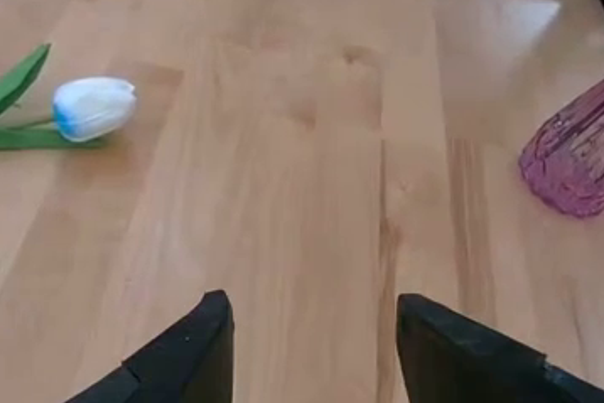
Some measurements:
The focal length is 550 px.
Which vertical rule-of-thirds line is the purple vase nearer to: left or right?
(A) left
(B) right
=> B
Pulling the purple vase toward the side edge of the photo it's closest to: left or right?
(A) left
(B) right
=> B
